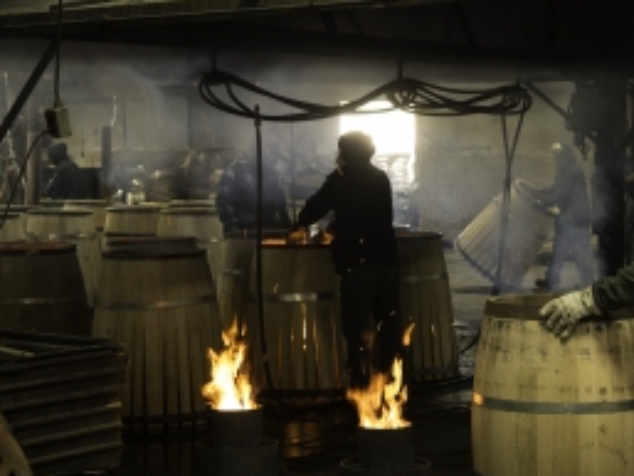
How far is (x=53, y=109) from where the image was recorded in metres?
7.56

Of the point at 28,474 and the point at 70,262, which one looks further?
the point at 70,262

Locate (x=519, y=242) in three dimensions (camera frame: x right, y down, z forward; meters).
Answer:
(2.79, 0.07, 18.07)

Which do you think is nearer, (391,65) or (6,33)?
(6,33)

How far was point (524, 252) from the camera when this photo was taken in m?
18.1

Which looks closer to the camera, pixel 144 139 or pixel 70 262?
pixel 70 262

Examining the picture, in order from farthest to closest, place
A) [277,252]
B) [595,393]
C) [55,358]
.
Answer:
[277,252], [55,358], [595,393]

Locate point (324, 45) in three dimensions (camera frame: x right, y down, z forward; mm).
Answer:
(57, -1448, 9962)

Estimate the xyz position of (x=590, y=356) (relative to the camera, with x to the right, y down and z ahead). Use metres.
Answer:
(1.22, 0.53, 5.83)

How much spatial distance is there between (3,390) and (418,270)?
466cm

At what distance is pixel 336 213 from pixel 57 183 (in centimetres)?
1033

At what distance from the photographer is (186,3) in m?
7.76

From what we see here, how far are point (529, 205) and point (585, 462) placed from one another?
42.3ft

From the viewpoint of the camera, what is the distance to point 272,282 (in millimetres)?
10296

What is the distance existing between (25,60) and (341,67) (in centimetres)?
284

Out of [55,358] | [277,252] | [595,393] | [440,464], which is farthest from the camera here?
[277,252]

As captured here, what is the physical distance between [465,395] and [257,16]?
421cm

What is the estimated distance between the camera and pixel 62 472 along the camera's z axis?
7.15 meters

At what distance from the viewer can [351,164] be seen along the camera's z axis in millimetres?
9860

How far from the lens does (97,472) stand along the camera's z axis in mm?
7365

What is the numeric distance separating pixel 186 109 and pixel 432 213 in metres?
7.52

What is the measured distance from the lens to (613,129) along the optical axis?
1197 cm

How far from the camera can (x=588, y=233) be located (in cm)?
1683
